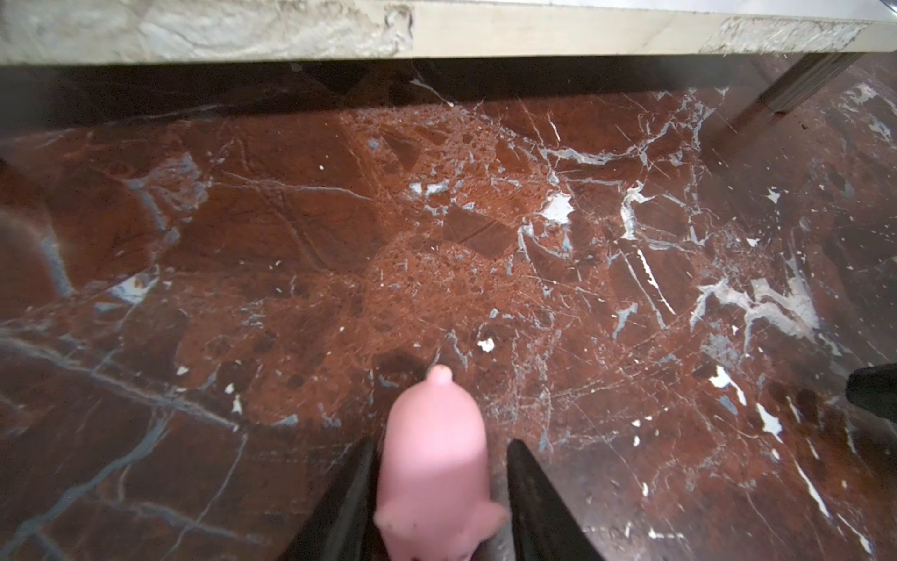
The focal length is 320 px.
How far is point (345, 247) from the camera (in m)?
0.127
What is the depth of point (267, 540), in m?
0.087
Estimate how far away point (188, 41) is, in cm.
7.9
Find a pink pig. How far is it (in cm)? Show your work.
Pixel: (437, 515)
Opposite edges: (378, 482), (486, 453)
Size in the image = √((486 − 378)² + (482 − 453)²) = 112 px
Actual size ≈ 2.9 cm
Depth = focal length × actual size / size in the image = 320 × 2.9 / 112 = 8.3 cm
